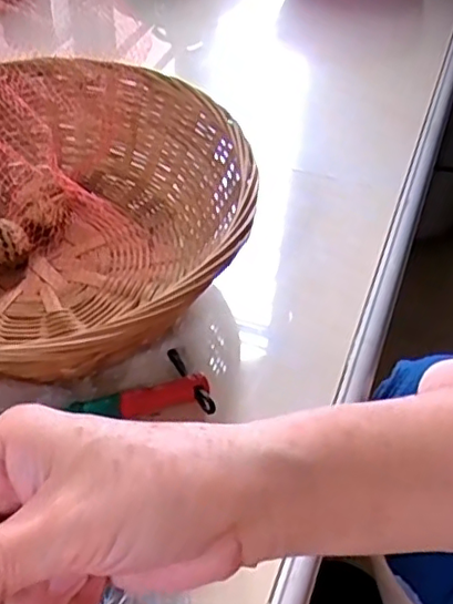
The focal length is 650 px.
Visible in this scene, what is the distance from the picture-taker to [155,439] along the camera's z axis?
0.202 metres

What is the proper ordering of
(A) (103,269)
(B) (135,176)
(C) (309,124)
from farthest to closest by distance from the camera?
1. (C) (309,124)
2. (B) (135,176)
3. (A) (103,269)

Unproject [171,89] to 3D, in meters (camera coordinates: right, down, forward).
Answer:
(-0.038, -0.142, 0.441)

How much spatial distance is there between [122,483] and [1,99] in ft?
1.146

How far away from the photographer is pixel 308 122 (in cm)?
111.1

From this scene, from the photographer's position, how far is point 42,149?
1.564ft

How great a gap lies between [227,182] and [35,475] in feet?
0.816

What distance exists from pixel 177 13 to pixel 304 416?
833 mm

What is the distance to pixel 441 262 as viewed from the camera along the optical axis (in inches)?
46.79

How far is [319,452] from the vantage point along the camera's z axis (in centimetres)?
21.9

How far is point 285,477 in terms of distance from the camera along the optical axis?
0.209 meters

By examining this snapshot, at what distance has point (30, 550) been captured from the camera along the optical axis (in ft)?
0.599

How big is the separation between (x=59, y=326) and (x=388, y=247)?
233 mm

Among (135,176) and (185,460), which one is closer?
(185,460)

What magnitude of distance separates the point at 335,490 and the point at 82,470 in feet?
0.276

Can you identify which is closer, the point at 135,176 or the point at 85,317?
the point at 85,317

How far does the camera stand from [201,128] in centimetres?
43.5

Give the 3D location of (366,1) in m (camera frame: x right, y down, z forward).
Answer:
(0.174, -0.381, 0.874)

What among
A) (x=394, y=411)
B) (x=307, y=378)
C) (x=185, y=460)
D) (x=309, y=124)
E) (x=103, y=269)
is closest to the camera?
(x=185, y=460)

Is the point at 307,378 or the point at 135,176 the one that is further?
the point at 135,176

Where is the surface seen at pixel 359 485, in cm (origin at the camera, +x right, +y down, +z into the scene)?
(4.4, 6.2, 22.5)

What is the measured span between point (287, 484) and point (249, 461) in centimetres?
1.5

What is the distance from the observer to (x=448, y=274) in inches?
47.22
